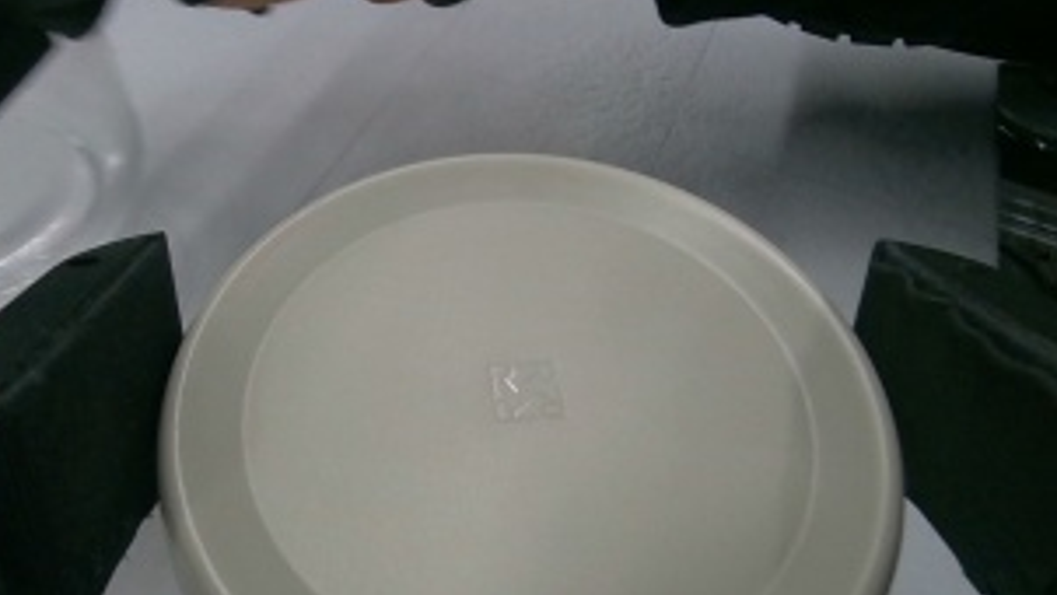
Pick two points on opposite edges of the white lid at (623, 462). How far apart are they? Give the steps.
Real size ≈ 7.1 cm
Edges: (162, 462), (897, 462)
Size in the image = 897 - 162 = 735 px
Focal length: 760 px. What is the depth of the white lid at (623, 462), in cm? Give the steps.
Depth = focal length · real size / size in the image = 760 · 7.1 / 735 = 7.3 cm
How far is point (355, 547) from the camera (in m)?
0.069
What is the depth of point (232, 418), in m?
0.076
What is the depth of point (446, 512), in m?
0.071
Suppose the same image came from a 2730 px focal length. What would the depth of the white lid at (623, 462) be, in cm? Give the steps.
Depth = focal length · real size / size in the image = 2730 · 7.1 / 735 = 26.4 cm
